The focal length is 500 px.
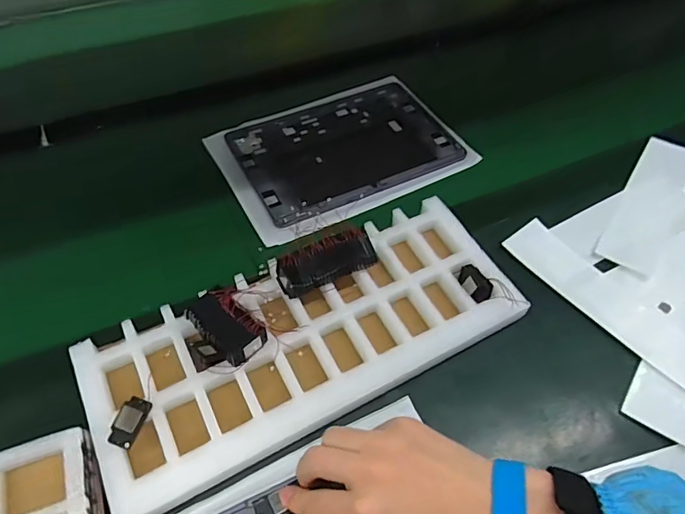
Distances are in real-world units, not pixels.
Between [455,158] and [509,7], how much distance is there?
0.917 meters

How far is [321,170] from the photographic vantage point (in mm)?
593

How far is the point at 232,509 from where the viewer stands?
36.2 centimetres

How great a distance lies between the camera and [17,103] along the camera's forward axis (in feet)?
2.178

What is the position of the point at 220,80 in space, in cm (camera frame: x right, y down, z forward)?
(-18.7, -27.0, 76.2)

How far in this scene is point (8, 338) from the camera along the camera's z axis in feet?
2.106

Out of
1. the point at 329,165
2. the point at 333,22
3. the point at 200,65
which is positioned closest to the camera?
the point at 329,165

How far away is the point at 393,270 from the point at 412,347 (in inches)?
3.43

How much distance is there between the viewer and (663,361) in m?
0.450

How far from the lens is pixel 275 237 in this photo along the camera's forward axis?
20.51 inches

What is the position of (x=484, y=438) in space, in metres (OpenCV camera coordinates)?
(0.115, 0.147, 0.407)

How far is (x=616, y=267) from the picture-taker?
0.510 m

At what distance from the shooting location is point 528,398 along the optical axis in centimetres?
42.9

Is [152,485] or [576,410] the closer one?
[152,485]

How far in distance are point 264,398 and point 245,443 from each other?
0.041 m

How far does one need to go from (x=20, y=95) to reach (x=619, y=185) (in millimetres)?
775

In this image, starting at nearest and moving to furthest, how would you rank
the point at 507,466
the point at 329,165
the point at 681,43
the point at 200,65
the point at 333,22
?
the point at 507,466, the point at 329,165, the point at 200,65, the point at 681,43, the point at 333,22

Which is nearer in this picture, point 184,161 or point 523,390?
point 523,390

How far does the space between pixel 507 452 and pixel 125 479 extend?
291 mm

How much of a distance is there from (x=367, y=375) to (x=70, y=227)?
54.5 cm

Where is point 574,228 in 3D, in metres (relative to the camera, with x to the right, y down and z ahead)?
(0.239, -0.029, 0.525)

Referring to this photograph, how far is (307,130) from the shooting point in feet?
2.072

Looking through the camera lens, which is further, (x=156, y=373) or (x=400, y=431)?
(x=156, y=373)
